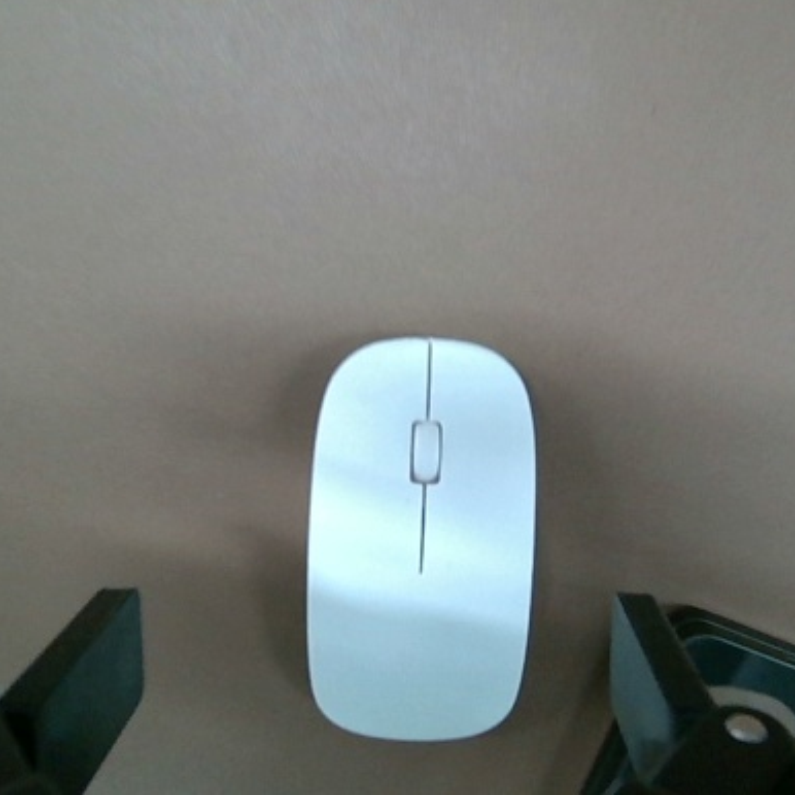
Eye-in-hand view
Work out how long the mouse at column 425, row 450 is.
11.0 cm
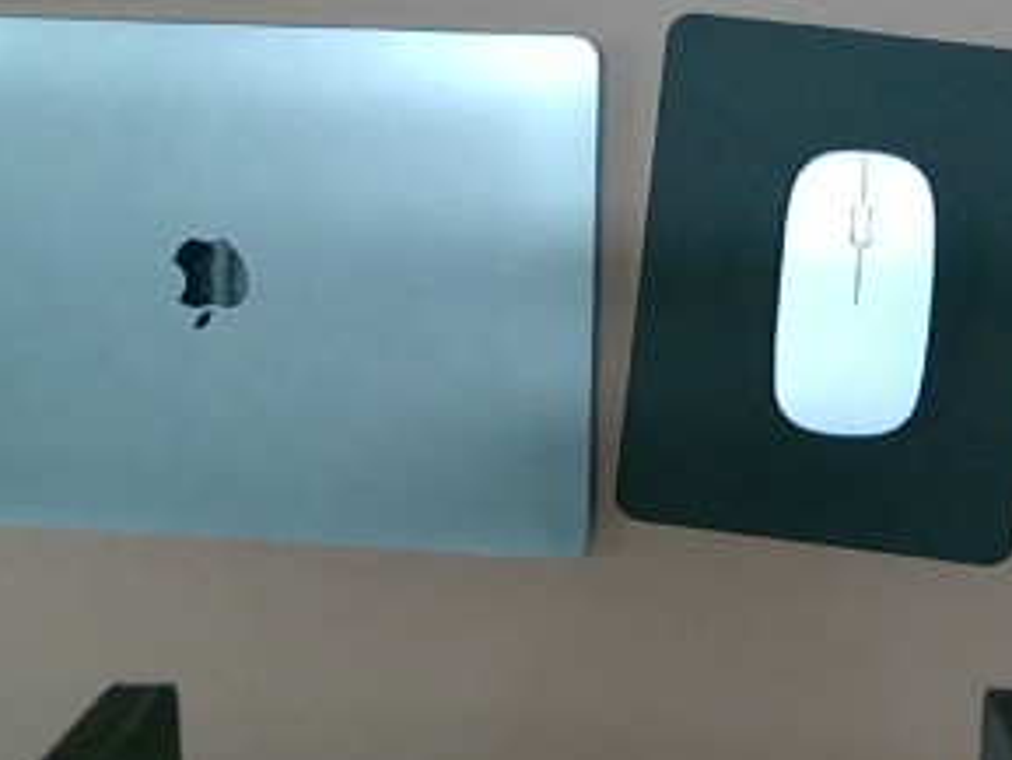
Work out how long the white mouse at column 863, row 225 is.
11.5 cm
